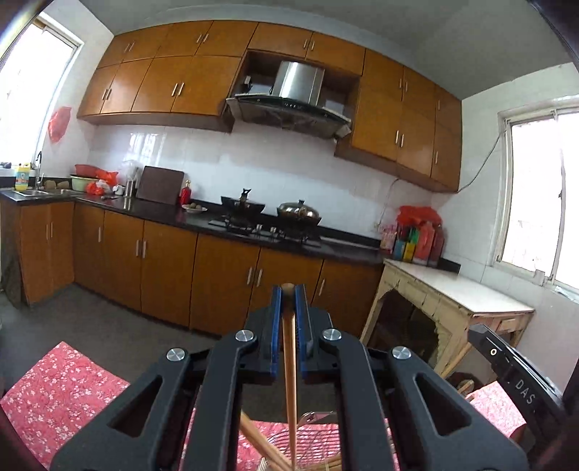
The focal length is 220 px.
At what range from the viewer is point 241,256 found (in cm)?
122.5

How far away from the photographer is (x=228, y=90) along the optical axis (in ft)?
4.084

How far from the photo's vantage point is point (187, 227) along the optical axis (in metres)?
1.173

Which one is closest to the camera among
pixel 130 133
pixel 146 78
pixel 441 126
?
pixel 146 78

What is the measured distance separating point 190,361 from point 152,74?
197.9 centimetres

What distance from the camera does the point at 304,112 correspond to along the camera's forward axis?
4.141 ft

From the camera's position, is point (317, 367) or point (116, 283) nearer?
point (317, 367)

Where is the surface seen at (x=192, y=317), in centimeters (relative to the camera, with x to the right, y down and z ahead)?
(-61.8, 52.6, 126.6)

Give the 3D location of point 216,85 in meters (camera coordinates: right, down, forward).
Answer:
(-0.496, -1.033, 1.228)

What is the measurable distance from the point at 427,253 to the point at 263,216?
1.307 metres

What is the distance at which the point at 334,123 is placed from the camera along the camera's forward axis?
1322mm

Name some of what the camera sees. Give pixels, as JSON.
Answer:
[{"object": "wire holder", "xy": [315, 440]}, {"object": "pale wooden chopstick", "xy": [290, 348]}, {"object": "red floral cloth", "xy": [54, 391]}]

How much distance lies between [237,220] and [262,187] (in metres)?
0.419

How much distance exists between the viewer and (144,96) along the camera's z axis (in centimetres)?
117.6

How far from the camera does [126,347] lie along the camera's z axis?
0.887 meters

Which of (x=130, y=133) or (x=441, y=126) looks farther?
(x=130, y=133)

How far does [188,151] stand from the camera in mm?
1621

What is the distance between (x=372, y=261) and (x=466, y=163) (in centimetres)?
127.5
